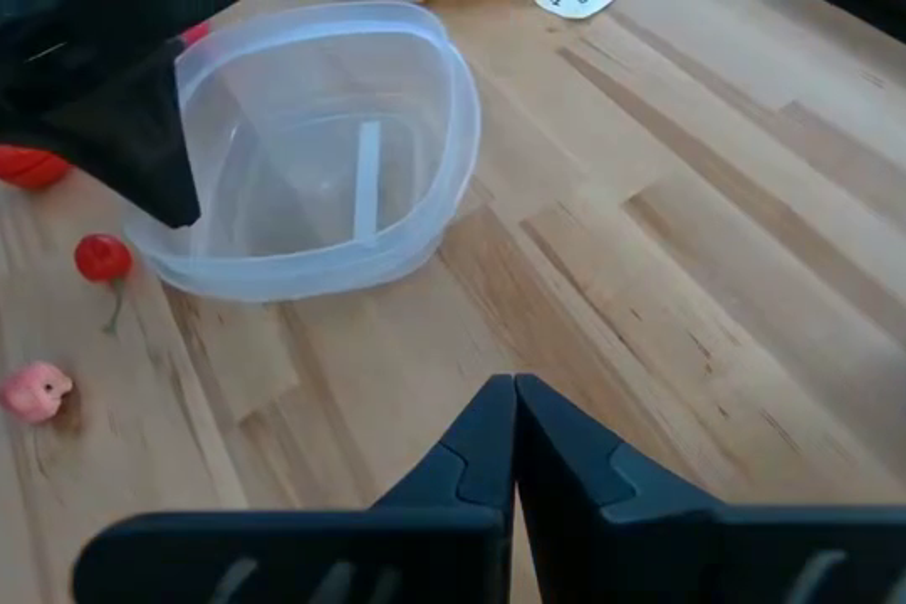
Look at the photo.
The gripper tips — how far from the small pink toy fruit at pixel (32,391) (mm)? Answer in JSON.
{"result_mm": 268}
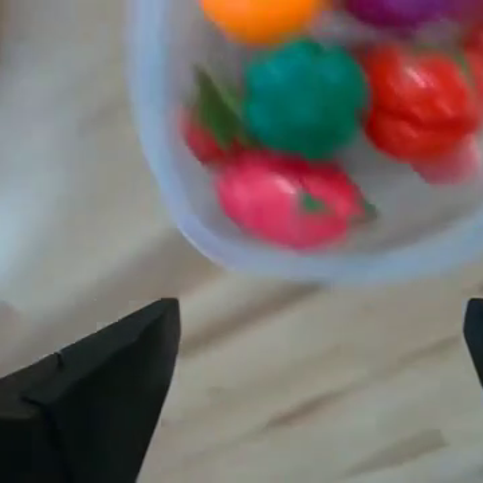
The gripper tips — how far from the orange ball (mm)? Answer in JSON.
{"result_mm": 107}
